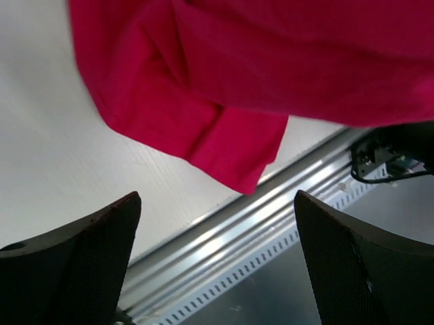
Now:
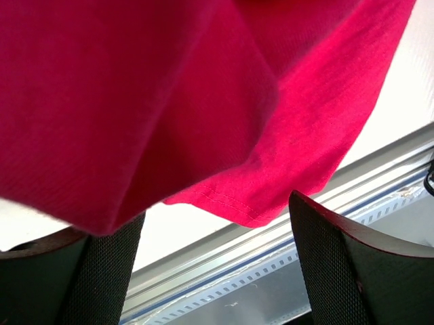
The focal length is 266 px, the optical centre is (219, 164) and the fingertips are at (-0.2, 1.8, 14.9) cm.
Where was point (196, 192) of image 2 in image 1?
[207, 161]
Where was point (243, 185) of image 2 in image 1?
[233, 158]
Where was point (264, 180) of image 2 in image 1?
[243, 154]
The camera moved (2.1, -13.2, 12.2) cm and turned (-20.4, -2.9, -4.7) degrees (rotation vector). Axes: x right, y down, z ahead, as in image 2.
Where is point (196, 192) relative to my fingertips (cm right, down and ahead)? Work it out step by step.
Same point in image 1: (207, 161)
Lens distortion: small
Without the rotation = (207, 161) rotated by (20.4, 2.9, 4.7) degrees = (225, 61)
Disparity in y = 61 − 192 = -131 px
Pixels from centre = 61 − 164 = -103 px
Depth = (focal length × move down − pixels from centre × move ahead) / disparity = (266 × (-13.2) − (-103) × 12.2) / (-131) = (-3511.2 − (-1256.6)) / (-131) = -2254.6 / (-131) = 17.2 cm
Right of the camera = (x − centre x) × depth / focal length = (196 − 219) × 17.2 / 266 = -1.5 cm
Down from the camera = (y − centre y) × depth / focal length = (192 − 164) × 17.2 / 266 = 1.8 cm
From the fingertips = (right, down, depth) − fingertips = (-1.5, 1.8, 17.2) − (-0.2, 1.8, 14.9) = (-1.3, 0.0, 2.3) cm
Between the fingers? maybe
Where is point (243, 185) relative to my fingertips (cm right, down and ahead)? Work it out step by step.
Same point in image 1: (233, 158)
Lens distortion: small
Without the rotation = (233, 158) rotated by (20.4, 2.9, 4.7) degrees = (253, 60)
Disparity in y = 60 − 185 = -125 px
Pixels from centre = 60 − 164 = -104 px
Depth = (focal length × move down − pixels from centre × move ahead) / disparity = (266 × (-13.2) − (-104) × 12.2) / (-125) = (-3511.2 − (-1268.8)) / (-125) = -2242.4 / (-125) = 17.9 cm
Right of the camera = (x − centre x) × depth / focal length = (243 − 219) × 17.9 / 266 = 1.6 cm
Down from the camera = (y − centre y) × depth / focal length = (185 − 164) × 17.9 / 266 = 1.4 cm
From the fingertips = (right, down, depth) − fingertips = (1.6, 1.4, 17.9) − (-0.2, 1.8, 14.9) = (1.8, -0.4, 3.0) cm
Between the fingers? no
